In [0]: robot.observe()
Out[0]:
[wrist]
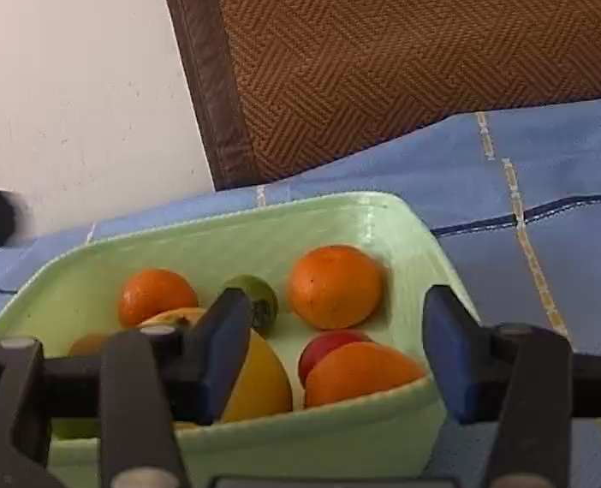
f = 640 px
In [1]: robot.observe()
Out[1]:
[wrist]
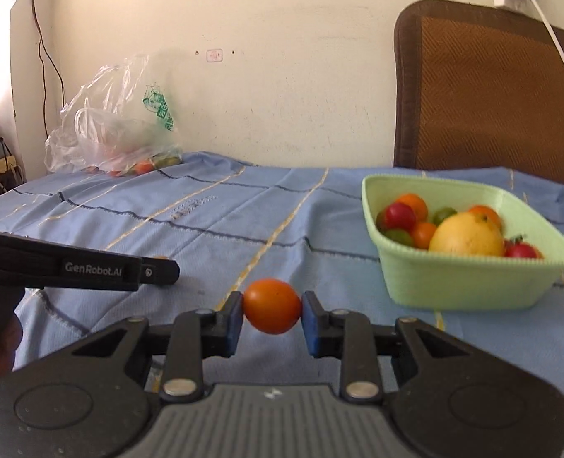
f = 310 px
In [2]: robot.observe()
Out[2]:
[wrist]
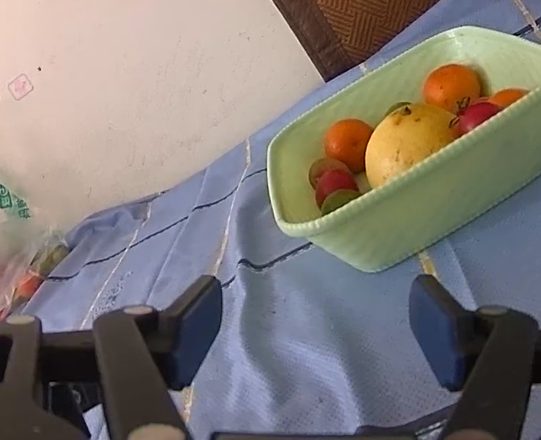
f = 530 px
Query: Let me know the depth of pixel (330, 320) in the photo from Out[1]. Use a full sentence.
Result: Pixel (330, 320) in the photo from Out[1] sits 10.4 centimetres from the camera.
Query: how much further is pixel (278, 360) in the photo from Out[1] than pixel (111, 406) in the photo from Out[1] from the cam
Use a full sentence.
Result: Measured from the camera, pixel (278, 360) in the photo from Out[1] sits behind pixel (111, 406) in the photo from Out[1] by 12.3 centimetres.
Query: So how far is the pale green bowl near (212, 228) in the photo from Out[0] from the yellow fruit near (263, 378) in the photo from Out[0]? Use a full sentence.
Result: A straight line from the pale green bowl near (212, 228) in the photo from Out[0] to the yellow fruit near (263, 378) in the photo from Out[0] would be 13.7 centimetres long.
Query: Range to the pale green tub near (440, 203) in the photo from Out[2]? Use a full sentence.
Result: The pale green tub near (440, 203) in the photo from Out[2] is at a depth of 25.9 centimetres.
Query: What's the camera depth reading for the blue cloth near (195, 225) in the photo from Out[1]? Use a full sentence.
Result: From where the picture was taken, the blue cloth near (195, 225) in the photo from Out[1] is about 33.5 centimetres away.
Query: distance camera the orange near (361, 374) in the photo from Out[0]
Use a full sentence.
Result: The camera depth at the orange near (361, 374) in the photo from Out[0] is 19.0 centimetres.
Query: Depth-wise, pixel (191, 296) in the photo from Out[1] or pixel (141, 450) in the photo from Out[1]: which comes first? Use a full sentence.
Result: From the camera's viewpoint, the closer of pixel (191, 296) in the photo from Out[1] and pixel (141, 450) in the photo from Out[1] is pixel (141, 450) in the photo from Out[1].
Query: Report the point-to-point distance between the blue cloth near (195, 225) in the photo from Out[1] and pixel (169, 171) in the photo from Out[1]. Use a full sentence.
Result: The blue cloth near (195, 225) in the photo from Out[1] and pixel (169, 171) in the photo from Out[1] sit about 25.8 centimetres from each other.
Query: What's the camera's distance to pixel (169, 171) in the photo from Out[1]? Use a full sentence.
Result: The camera depth at pixel (169, 171) in the photo from Out[1] is 54.3 centimetres.
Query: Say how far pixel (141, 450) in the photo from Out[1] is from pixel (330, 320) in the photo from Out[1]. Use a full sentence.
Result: The distance separating pixel (141, 450) in the photo from Out[1] and pixel (330, 320) in the photo from Out[1] is roughly 7.8 centimetres.
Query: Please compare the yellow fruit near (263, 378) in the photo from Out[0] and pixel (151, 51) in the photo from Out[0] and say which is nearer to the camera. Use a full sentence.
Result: Checking the yellow fruit near (263, 378) in the photo from Out[0] against pixel (151, 51) in the photo from Out[0], the one with less depth is the yellow fruit near (263, 378) in the photo from Out[0].
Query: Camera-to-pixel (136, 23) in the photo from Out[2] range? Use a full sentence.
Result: In camera coordinates, pixel (136, 23) in the photo from Out[2] has a depth of 55.7 centimetres.
